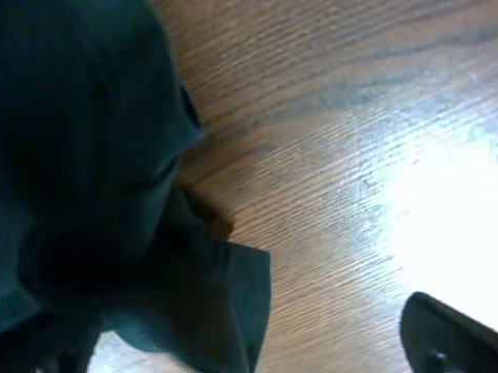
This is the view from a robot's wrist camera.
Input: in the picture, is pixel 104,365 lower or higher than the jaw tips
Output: lower
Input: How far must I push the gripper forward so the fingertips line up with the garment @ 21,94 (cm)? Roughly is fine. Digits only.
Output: 4
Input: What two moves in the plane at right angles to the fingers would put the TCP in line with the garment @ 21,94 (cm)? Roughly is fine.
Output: 7 left, 5 up
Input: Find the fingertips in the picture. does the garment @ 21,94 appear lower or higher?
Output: higher
